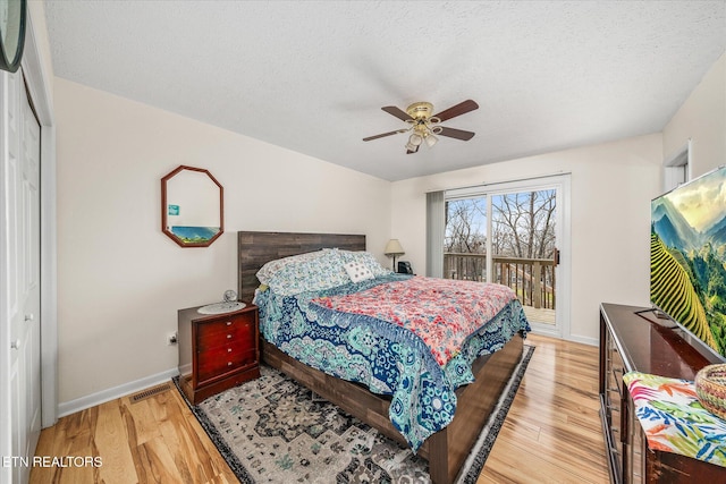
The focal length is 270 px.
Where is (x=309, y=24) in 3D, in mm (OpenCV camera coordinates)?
(-293, -1185, 1468)

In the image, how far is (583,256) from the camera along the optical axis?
10.9ft

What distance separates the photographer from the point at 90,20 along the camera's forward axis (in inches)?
57.6

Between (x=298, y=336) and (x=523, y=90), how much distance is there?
2.59 m

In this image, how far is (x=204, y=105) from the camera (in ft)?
7.69

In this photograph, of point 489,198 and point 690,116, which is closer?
point 690,116

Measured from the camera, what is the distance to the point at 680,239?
131 centimetres

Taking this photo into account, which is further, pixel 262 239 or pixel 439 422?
pixel 262 239

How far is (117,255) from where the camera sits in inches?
85.3

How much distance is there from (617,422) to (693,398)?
859mm

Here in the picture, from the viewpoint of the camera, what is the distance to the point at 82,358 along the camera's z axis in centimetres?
201

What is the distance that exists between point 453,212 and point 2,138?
15.4ft

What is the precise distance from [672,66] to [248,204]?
11.9 ft

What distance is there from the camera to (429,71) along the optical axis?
1854mm

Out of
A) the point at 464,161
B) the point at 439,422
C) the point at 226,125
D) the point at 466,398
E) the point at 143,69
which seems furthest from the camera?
the point at 464,161

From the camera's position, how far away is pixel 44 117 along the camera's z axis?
1.74m

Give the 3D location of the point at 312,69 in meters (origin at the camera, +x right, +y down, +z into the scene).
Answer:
(-0.34, -1.18, 1.84)

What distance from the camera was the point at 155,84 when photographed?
2035 millimetres

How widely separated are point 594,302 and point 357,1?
392cm

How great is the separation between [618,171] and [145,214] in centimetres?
489

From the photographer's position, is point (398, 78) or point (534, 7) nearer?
point (534, 7)

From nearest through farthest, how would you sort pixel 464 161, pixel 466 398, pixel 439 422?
pixel 439 422 → pixel 466 398 → pixel 464 161

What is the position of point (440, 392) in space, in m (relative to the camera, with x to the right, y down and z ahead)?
(0.39, 0.76, 1.37)
